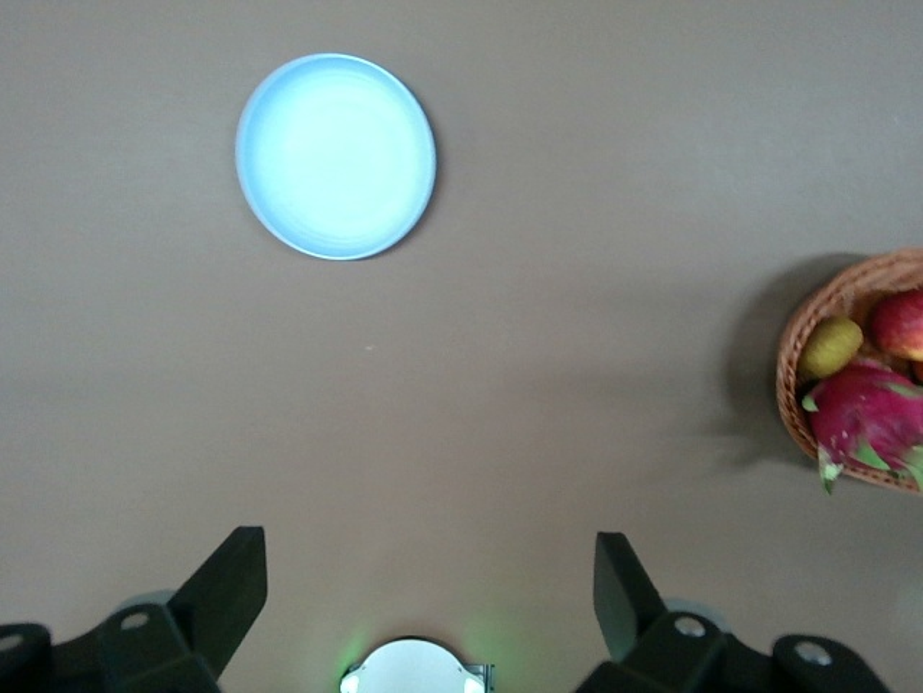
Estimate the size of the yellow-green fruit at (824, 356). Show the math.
True size ≈ 6.8 cm
Opposite edges: (811, 377), (849, 320)
Size in the image = √((849 - 811)² + (377 - 320)²) = 69 px
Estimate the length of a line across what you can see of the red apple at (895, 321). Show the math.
True size ≈ 6.0 cm
Opposite edges: (895, 295), (895, 354)
Size in the image = 354 - 295 = 59 px
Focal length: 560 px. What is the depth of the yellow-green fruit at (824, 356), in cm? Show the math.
Depth = focal length × true size / size in the image = 560 × 6.8 / 69 = 55.2 cm
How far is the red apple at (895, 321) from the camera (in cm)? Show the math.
Depth = focal length × true size / size in the image = 560 × 6.0 / 59 = 56.9 cm
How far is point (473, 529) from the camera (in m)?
0.688
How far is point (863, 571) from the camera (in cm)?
69.7
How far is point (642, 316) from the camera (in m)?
0.623
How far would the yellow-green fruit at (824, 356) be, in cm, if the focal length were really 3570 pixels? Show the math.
Depth = focal length × true size / size in the image = 3570 × 6.8 / 69 = 351.8 cm
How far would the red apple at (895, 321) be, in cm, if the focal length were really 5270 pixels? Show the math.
Depth = focal length × true size / size in the image = 5270 × 6.0 / 59 = 535.9 cm
